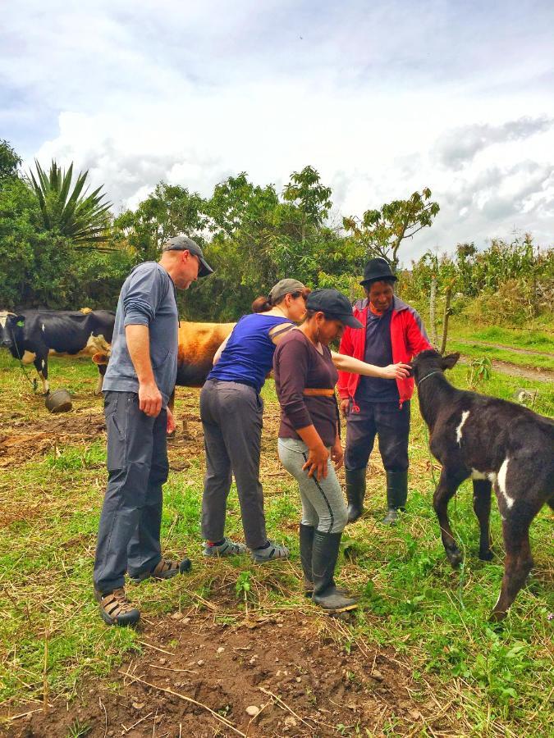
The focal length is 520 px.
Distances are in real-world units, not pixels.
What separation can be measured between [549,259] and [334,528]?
22991mm

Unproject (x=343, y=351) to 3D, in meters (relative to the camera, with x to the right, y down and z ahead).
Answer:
(0.60, -0.16, 4.70)

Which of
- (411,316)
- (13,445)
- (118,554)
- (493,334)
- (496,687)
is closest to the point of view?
(496,687)

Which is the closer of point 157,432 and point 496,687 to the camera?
point 496,687

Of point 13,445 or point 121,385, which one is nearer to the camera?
point 121,385

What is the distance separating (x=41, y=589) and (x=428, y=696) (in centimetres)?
248

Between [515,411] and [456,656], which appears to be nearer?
[456,656]

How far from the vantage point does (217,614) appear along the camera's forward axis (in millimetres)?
3172

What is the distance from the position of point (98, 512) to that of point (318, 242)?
12694 mm

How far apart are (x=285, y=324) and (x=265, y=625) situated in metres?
1.87

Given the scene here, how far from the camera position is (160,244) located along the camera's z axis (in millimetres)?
16328

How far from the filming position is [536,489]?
288 cm

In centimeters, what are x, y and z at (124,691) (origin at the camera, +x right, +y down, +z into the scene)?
(-73, 155, 249)

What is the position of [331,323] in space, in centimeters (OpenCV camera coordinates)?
(31, -26, 293)

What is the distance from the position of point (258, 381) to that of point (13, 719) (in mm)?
2298

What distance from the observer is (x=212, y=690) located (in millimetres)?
2488

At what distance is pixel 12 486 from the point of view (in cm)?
529

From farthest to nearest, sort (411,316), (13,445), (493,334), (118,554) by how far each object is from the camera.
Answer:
1. (493,334)
2. (13,445)
3. (411,316)
4. (118,554)

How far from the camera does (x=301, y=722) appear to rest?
7.54ft

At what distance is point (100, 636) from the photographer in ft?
9.44

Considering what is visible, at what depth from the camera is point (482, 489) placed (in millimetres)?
3678

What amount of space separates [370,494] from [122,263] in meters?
11.3

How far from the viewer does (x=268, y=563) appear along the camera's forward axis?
12.1ft
